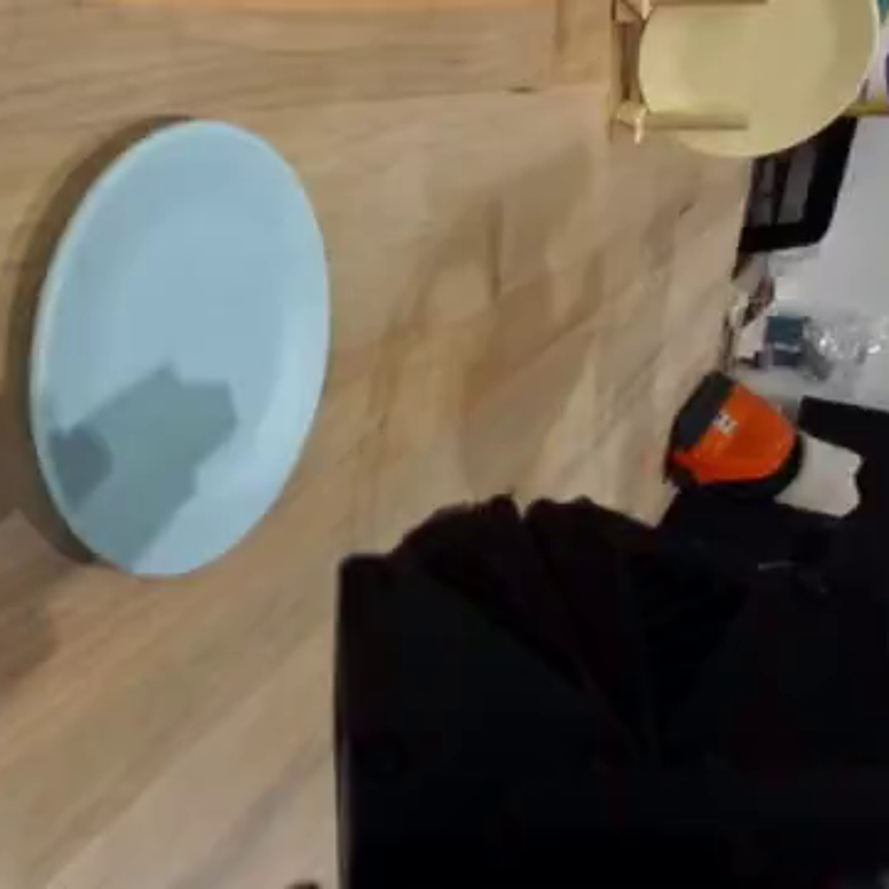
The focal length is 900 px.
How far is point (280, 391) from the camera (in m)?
0.267
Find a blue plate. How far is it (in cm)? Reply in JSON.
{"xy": [181, 349], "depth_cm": 22.8}
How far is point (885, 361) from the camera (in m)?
2.152
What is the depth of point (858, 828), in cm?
10.2
